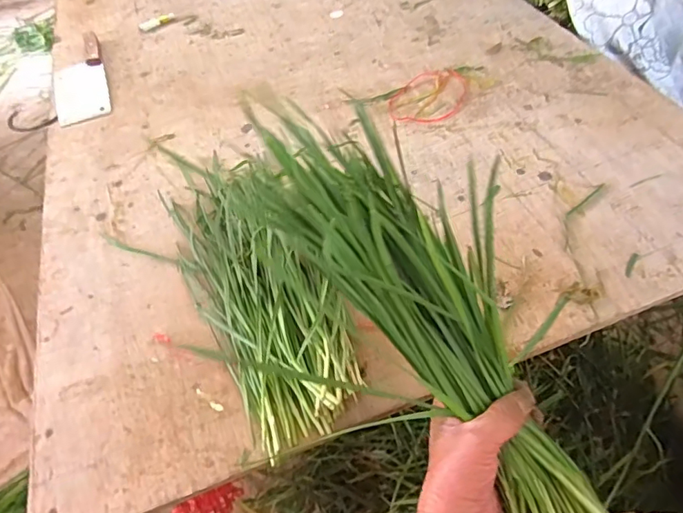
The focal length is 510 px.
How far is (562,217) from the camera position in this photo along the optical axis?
618mm

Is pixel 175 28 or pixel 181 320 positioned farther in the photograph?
pixel 175 28

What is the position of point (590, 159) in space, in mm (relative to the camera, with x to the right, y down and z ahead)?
(340, -132, 678)

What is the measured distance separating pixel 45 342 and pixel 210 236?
0.720 ft

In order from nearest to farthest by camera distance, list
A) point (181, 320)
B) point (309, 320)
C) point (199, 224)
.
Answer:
point (309, 320), point (181, 320), point (199, 224)

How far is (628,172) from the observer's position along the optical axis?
2.136ft

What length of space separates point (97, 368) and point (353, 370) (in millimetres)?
284

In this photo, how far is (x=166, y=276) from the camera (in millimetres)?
637

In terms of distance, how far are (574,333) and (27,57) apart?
2116 mm

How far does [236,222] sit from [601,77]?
618mm

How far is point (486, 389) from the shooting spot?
1.177 feet

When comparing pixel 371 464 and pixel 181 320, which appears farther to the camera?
pixel 371 464

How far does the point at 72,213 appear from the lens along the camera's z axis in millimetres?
727

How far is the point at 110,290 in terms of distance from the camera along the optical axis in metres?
0.630

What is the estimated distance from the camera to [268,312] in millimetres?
550

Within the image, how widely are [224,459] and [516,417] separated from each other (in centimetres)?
28.4

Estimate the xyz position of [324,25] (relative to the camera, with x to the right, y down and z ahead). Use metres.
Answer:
(-0.032, -0.456, 1.002)

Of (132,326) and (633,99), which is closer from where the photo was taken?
(132,326)

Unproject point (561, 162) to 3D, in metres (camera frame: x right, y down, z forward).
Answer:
(0.305, -0.130, 0.689)

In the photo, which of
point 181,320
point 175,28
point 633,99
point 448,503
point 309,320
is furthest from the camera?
point 175,28

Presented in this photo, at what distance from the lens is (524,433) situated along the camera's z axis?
353 millimetres

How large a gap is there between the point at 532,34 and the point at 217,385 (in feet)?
2.621

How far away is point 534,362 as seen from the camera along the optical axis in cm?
74.3
